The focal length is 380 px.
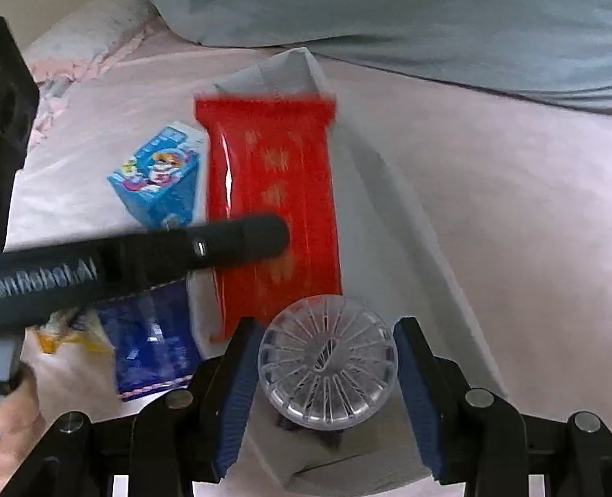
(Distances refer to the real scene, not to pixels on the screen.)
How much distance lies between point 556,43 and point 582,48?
0.137ft

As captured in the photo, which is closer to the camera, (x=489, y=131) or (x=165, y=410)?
(x=165, y=410)

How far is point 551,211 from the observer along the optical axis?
1.023 feet

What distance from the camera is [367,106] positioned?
1.456ft

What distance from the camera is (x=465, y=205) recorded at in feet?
1.078

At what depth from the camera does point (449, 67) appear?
0.447 metres

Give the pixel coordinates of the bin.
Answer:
(395, 198)

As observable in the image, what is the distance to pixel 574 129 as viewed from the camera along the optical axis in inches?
15.23

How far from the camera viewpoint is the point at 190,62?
0.590 m

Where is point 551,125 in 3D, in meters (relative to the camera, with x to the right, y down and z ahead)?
(0.324, -0.162, 0.395)

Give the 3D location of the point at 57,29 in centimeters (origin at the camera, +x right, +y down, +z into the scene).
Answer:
(-60.9, -51.5, 63.0)

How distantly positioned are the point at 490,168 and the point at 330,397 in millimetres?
335

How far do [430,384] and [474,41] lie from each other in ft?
1.609

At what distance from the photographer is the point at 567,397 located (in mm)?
209

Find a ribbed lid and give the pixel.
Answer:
(328,368)

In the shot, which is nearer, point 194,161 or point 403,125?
point 194,161

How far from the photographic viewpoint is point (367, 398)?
0.364ft

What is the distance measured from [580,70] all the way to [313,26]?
15.93 inches

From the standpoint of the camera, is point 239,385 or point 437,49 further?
point 437,49

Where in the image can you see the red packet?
(272, 186)
